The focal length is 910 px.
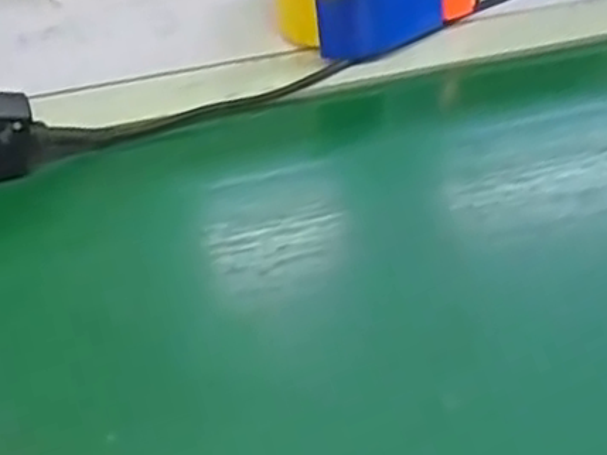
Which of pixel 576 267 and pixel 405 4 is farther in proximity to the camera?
pixel 405 4

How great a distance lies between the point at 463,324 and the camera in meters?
0.637

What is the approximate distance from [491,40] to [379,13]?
125 mm

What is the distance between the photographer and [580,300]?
572 mm

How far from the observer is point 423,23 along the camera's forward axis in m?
0.707

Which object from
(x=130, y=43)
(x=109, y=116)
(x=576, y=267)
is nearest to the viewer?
(x=576, y=267)

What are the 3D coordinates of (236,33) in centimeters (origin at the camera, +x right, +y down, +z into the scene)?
(-5.5, -16.1, 75.1)

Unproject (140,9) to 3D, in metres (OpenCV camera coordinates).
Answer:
(-0.133, -0.179, 0.742)

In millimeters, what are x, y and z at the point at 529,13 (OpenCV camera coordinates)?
(190, -180, 763)

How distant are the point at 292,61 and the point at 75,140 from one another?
0.175 meters

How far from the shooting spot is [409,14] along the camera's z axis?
2.281ft

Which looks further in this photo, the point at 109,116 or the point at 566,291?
the point at 109,116

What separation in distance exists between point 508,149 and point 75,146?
29.7 cm

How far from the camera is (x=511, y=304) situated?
60.9 cm

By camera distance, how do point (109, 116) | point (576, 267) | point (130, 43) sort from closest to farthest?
point (576, 267) → point (109, 116) → point (130, 43)

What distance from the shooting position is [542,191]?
1.973ft

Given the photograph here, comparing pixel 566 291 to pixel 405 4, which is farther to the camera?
pixel 405 4

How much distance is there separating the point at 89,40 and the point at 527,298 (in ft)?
1.279

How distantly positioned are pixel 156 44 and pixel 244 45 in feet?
0.236

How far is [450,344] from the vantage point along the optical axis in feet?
2.110

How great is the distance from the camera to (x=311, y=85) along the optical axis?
0.678m

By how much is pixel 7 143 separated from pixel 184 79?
0.150 metres

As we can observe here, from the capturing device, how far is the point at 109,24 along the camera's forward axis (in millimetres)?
732
